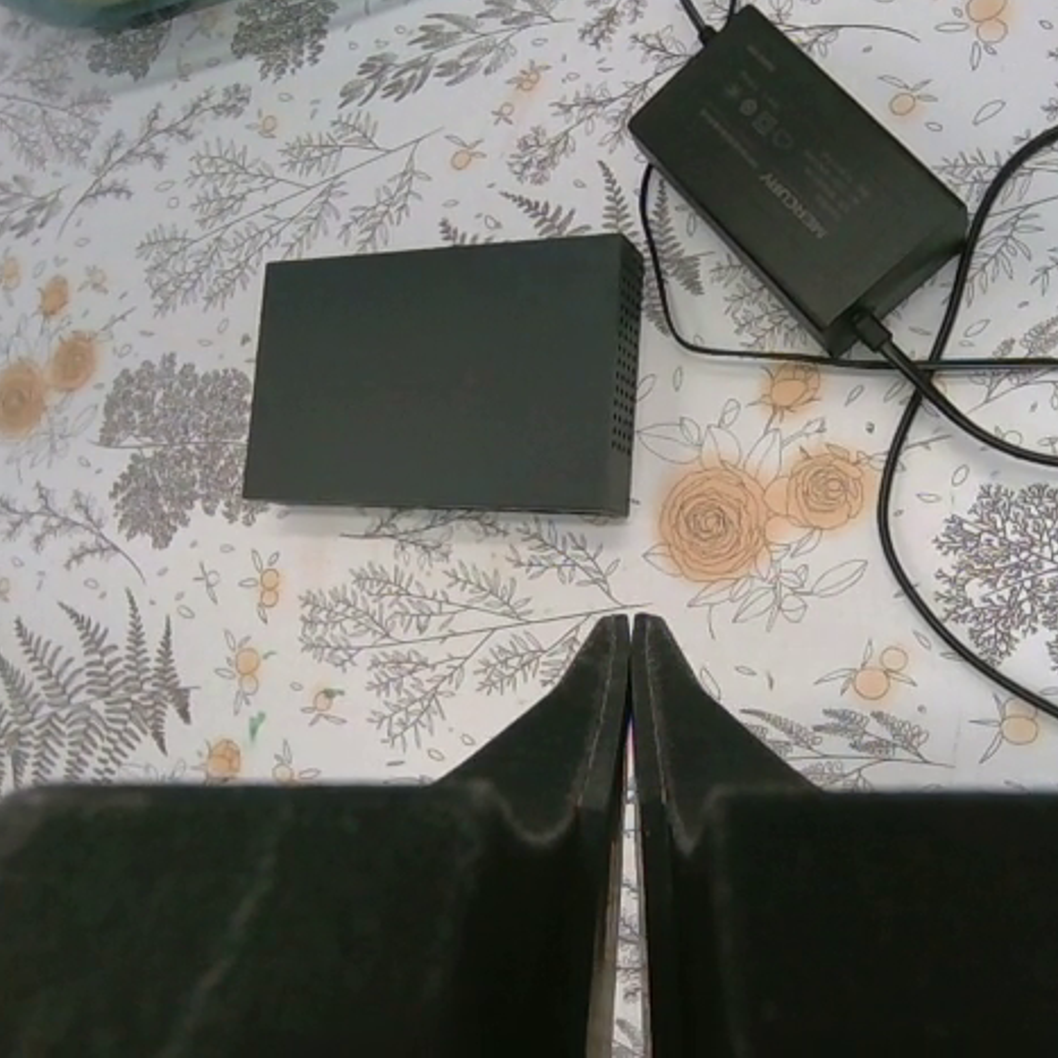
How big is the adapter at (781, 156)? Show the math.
Physical span ≈ 10.8 cm
Opposite edges: (692, 61), (910, 294)
Span in the image = √((910 − 692)² + (294 − 61)²) = 319 px
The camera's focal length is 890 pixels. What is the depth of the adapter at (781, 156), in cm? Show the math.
Distance from the camera = focal length × physical span / span in the image = 890 × 10.8 / 319 = 30.1 cm
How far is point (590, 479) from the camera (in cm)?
30.9
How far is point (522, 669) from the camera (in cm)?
33.9
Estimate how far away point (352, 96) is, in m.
0.391
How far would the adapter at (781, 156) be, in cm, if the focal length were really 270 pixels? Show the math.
Distance from the camera = focal length × physical span / span in the image = 270 × 10.8 / 319 = 9.1 cm
